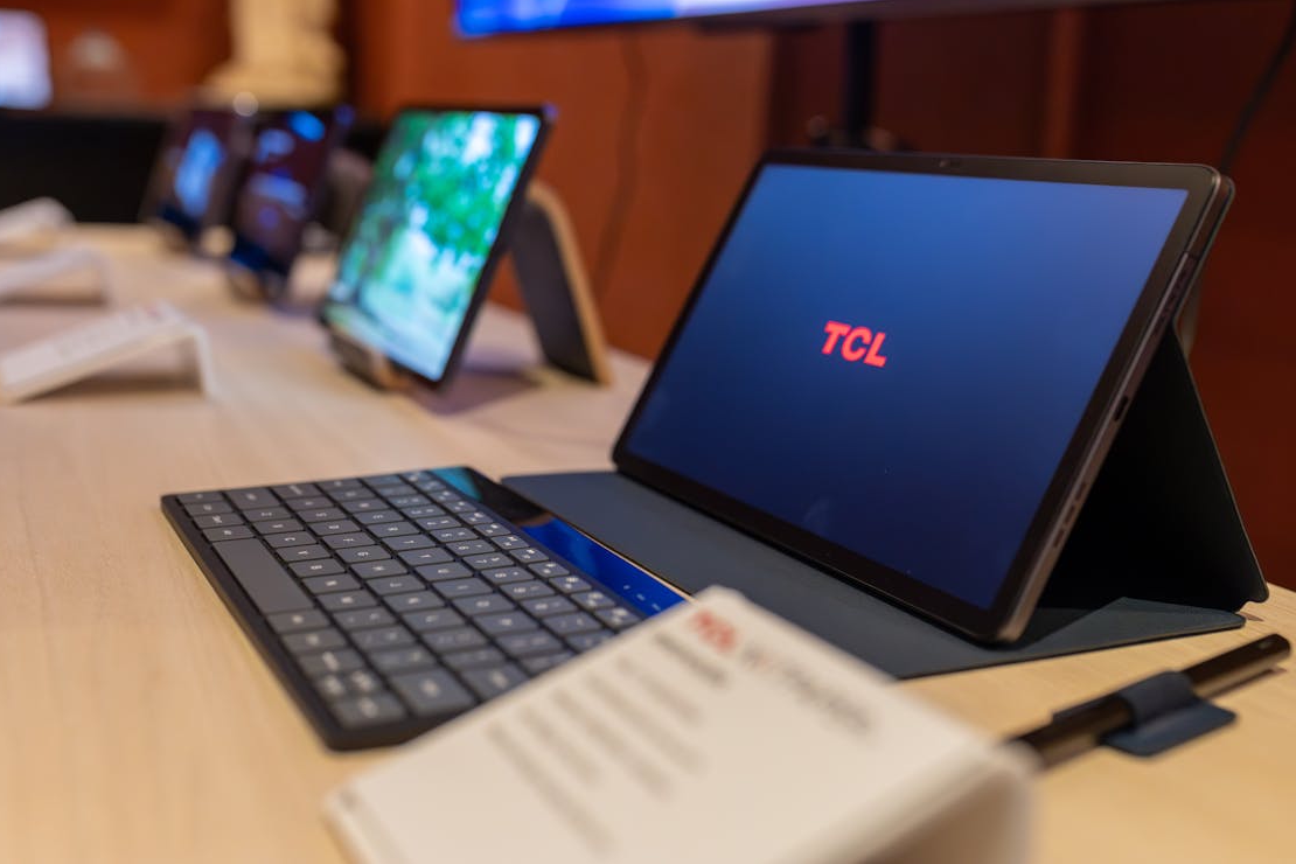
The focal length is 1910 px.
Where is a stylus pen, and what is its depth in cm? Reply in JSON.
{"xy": [1120, 715], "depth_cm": 62.7}
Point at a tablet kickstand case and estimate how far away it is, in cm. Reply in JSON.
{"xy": [1091, 596], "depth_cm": 73.7}
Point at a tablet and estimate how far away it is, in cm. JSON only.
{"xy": [918, 363], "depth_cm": 75.2}
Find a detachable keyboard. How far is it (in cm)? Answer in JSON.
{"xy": [408, 593], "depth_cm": 70.2}
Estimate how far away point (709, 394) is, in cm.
84.8
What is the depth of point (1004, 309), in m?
0.73
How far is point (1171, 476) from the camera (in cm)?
72.3
